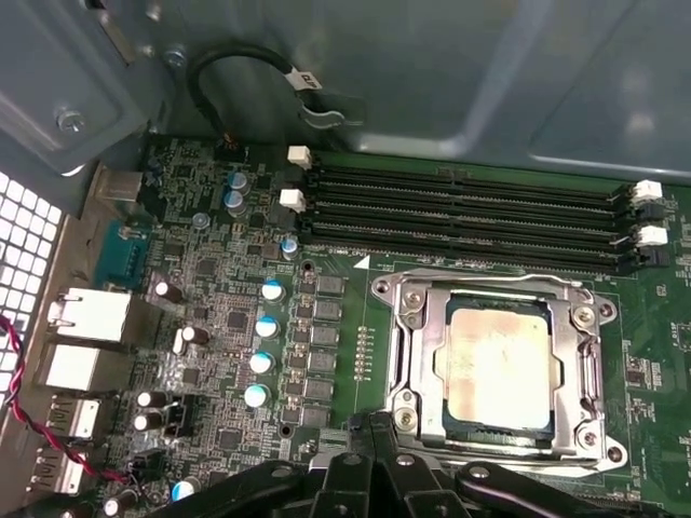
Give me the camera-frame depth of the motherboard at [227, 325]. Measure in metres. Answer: It's 0.176 m away.
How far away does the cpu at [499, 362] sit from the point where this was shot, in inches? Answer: It's about 6.5 in away.
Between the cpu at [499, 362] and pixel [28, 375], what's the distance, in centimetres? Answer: Roughly 16.5 cm in a straight line.
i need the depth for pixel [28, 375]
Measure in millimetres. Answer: I'd estimate 139 mm.
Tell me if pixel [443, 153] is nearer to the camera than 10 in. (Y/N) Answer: Y
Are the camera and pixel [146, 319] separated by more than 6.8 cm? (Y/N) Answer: Y
